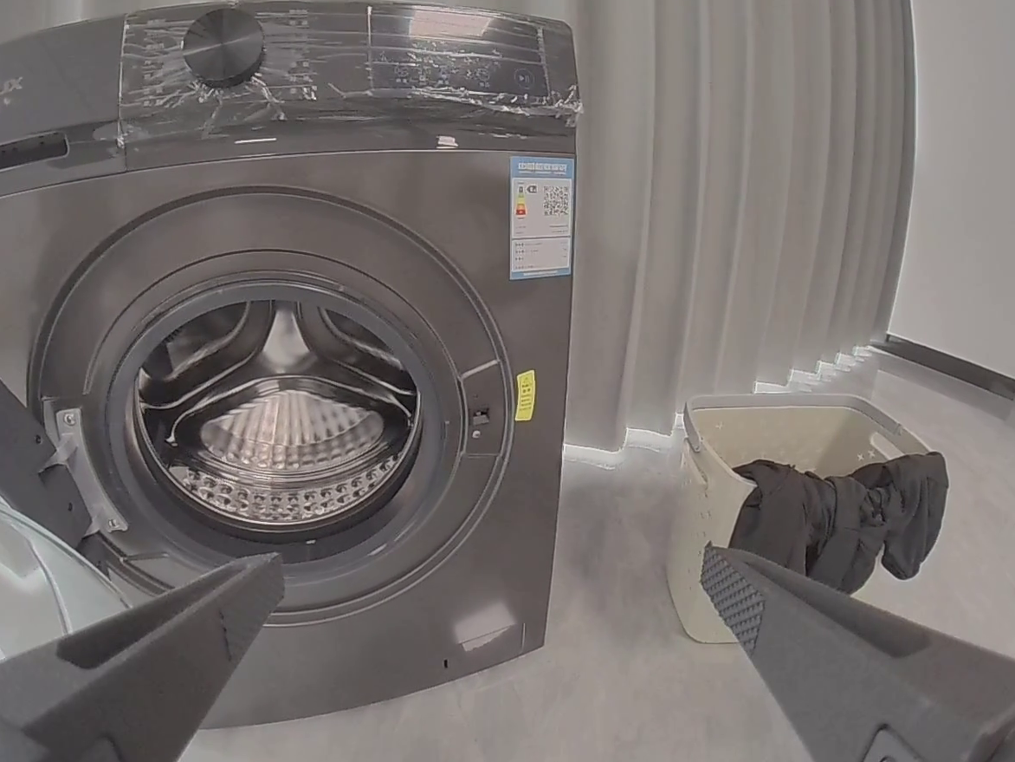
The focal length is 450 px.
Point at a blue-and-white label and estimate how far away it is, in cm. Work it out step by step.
Pixel: (544, 181)
Edges: (541, 277), (542, 158)
Size in pixels = √((542 − 541)² + (277 − 158)²) = 119 px
Real size ≈ 10.8 cm
Distance from the camera = focal length × real size / size in pixels = 450 × 10.8 / 119 = 40.8 cm
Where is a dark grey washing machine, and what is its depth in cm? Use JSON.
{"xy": [261, 256], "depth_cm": 32.9}
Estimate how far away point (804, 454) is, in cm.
71.6
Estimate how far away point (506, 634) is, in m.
0.566
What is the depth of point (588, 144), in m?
0.918
